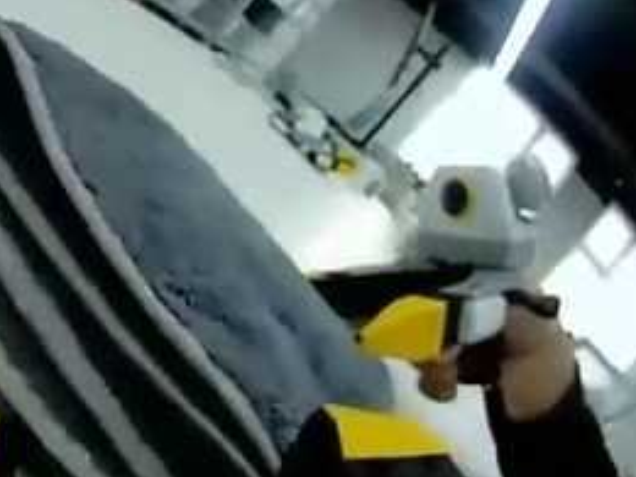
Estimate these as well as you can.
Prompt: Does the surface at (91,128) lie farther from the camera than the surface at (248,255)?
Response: No

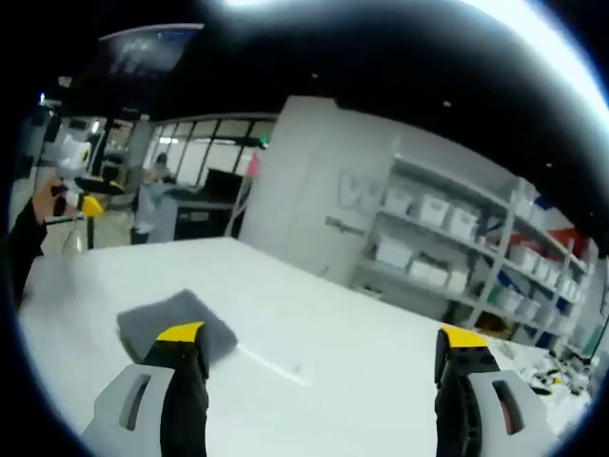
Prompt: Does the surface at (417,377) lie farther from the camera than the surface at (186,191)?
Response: No

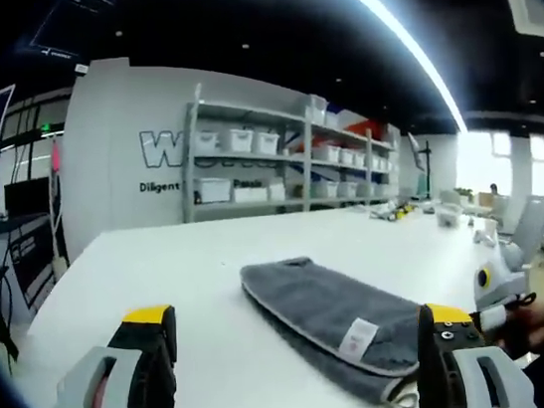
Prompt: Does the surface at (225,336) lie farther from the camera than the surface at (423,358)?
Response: Yes

